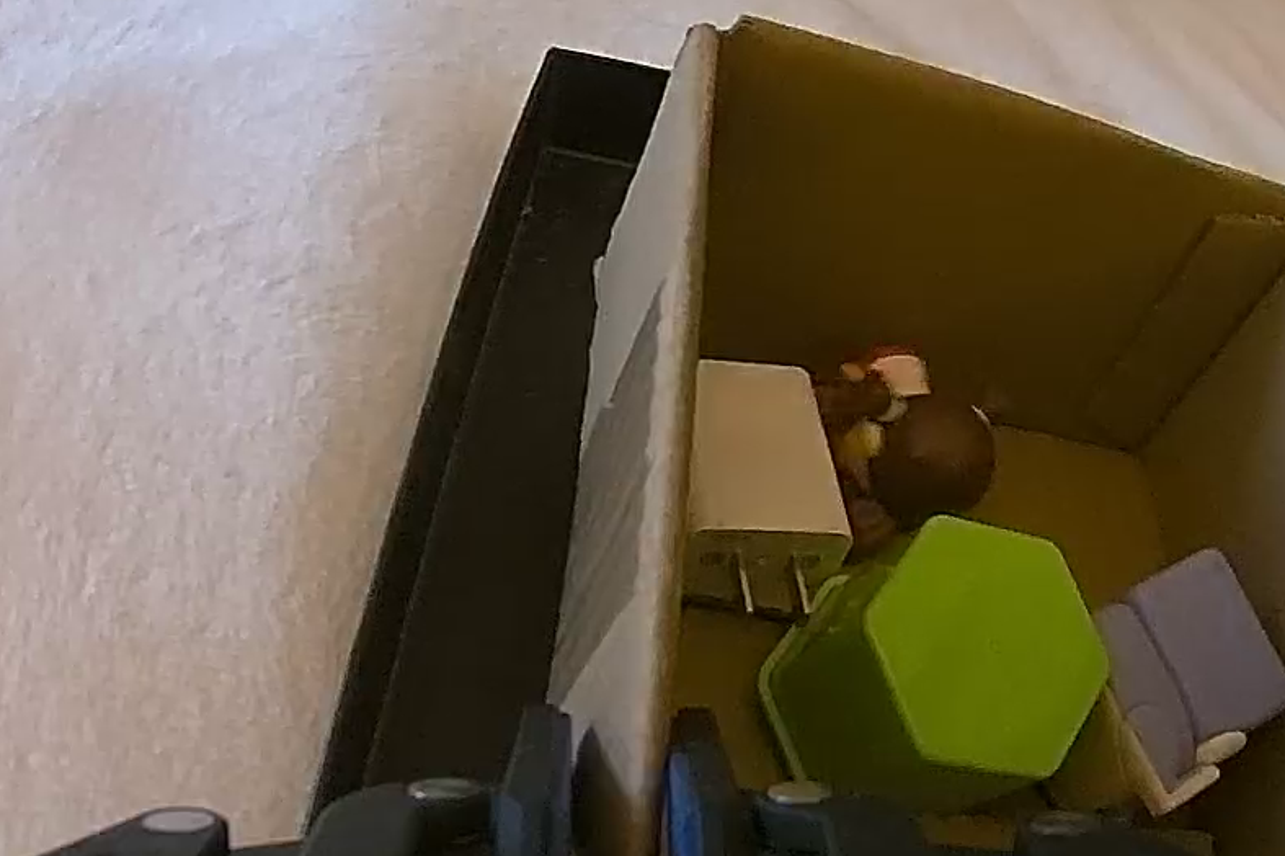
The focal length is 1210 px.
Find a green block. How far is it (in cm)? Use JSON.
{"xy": [939, 682], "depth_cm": 20.9}
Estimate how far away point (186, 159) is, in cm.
34.1
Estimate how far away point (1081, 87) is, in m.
0.48
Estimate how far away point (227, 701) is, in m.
0.24
